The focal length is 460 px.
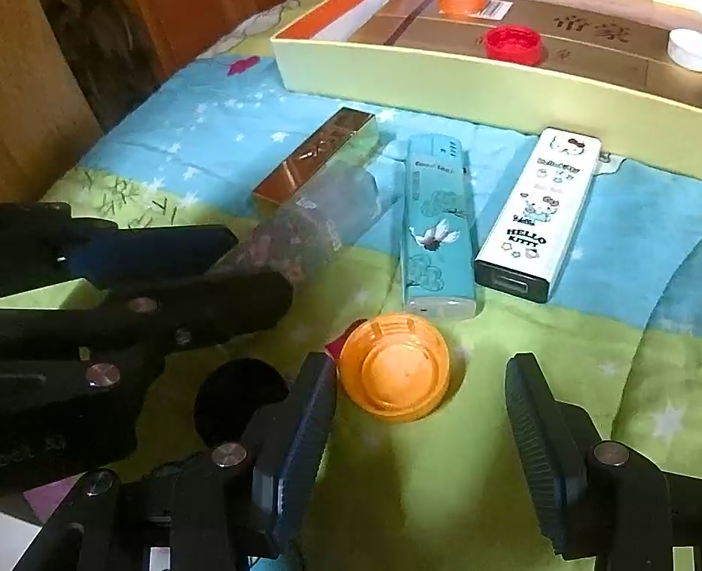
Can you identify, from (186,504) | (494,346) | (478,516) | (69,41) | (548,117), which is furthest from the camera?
(69,41)

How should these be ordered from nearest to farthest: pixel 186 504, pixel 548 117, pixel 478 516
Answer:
pixel 186 504 → pixel 478 516 → pixel 548 117

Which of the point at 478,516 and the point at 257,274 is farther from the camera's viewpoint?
the point at 257,274

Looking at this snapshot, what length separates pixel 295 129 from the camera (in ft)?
0.712

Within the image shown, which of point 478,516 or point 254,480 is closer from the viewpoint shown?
point 254,480

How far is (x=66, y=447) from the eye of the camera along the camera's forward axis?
67 mm

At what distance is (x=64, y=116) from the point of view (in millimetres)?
256

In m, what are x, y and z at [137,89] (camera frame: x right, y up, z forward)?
(-0.163, 0.138, 0.296)

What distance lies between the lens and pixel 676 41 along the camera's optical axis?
0.591ft

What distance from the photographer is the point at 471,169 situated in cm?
17.5

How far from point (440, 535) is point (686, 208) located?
5.65 inches

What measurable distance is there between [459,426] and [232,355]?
76 mm

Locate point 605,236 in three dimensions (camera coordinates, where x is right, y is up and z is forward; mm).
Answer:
(87, 16, 142)

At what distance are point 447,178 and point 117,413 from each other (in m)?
0.133

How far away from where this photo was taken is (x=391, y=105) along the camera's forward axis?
21.3 cm

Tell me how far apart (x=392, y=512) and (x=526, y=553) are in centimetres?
3.6

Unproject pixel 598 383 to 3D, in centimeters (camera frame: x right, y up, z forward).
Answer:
(6.8, -2.9, 11.6)

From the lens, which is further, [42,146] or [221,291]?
[42,146]

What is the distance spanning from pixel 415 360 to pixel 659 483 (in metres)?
0.074

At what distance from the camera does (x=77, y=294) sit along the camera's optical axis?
7.14 inches

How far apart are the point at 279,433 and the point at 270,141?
16.0 centimetres

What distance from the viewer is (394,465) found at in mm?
118

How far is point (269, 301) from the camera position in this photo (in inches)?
5.25
